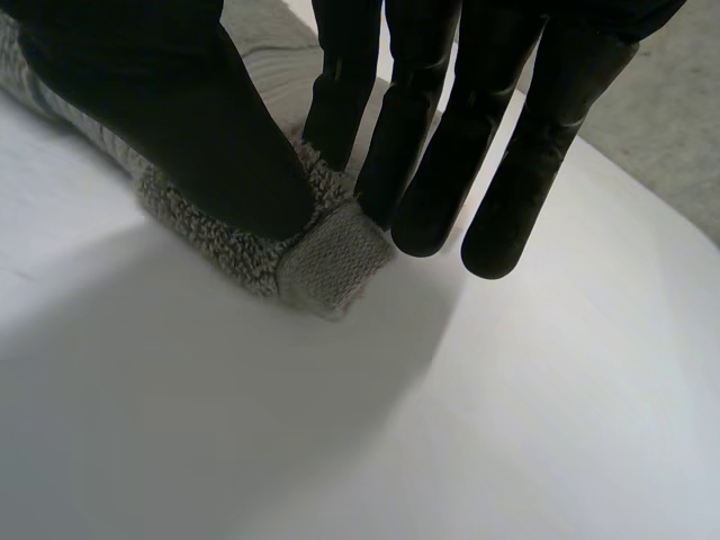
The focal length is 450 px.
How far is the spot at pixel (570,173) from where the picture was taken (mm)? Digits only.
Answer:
444
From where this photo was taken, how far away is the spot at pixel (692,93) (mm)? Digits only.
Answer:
498
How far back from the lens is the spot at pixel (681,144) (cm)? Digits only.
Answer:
52.4
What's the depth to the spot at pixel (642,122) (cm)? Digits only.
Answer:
53.1
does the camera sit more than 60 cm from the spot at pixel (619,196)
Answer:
no
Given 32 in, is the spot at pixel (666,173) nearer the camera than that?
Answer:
yes
